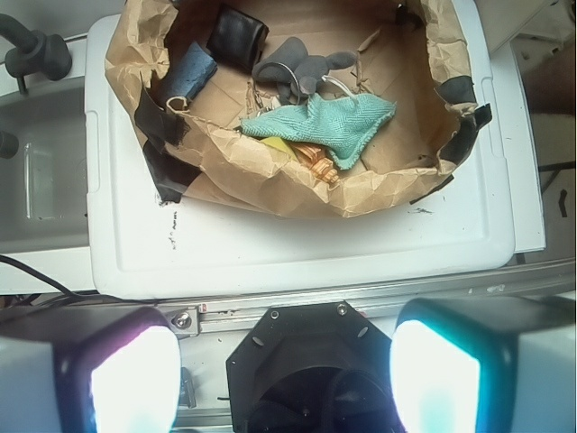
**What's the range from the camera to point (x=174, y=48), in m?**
0.282 m

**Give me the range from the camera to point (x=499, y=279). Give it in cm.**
29.4 cm

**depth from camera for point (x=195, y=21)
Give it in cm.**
28.4 cm

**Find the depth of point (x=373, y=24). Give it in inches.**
11.3 in

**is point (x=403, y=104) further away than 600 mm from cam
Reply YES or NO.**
NO

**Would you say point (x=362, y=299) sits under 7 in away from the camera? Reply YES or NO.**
NO

